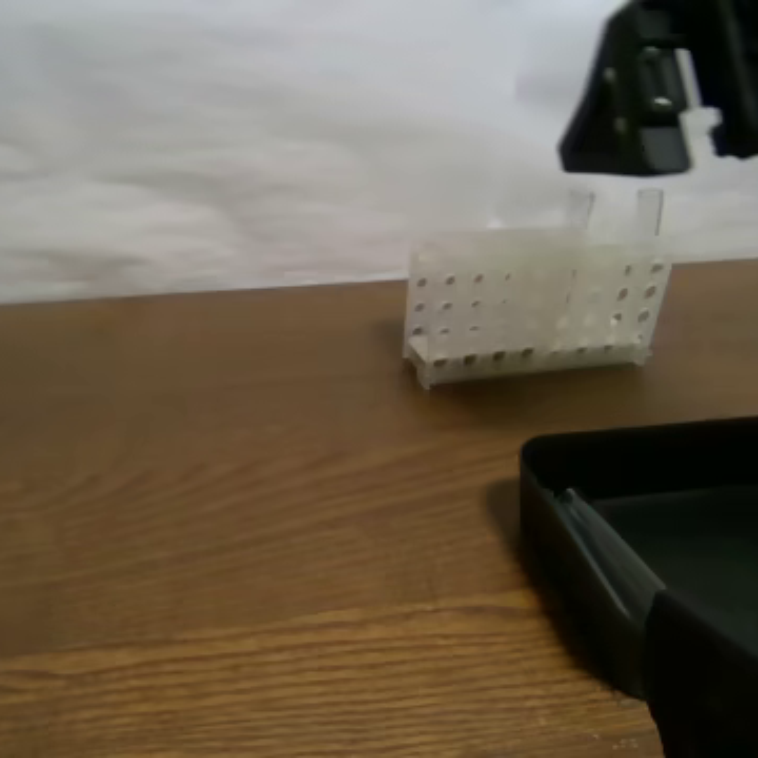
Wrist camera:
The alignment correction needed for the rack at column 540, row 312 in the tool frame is 13.9 cm right and 9.4 cm down.
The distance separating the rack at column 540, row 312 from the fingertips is 41.5 cm.
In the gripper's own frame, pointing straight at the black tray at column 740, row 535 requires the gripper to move down.
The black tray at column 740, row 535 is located 34.5 cm from the end effector's fingertips.
